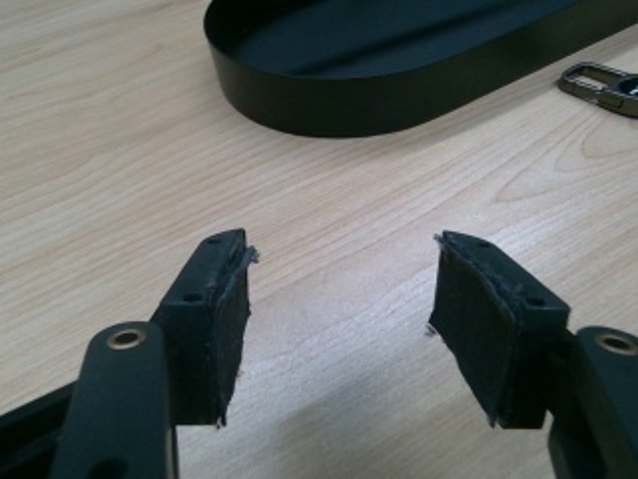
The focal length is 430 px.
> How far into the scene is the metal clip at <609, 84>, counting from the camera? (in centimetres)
About 20.1 centimetres from the camera.
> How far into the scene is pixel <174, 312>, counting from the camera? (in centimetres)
About 7.1 centimetres from the camera.
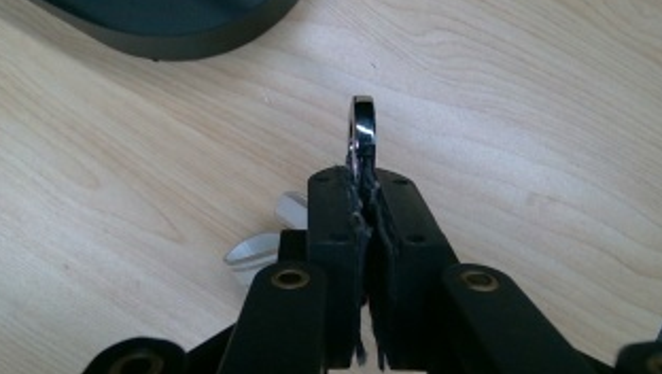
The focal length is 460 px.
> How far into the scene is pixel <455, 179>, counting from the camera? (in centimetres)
About 23.4 centimetres from the camera.
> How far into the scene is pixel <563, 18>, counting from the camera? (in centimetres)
About 24.7 centimetres from the camera.
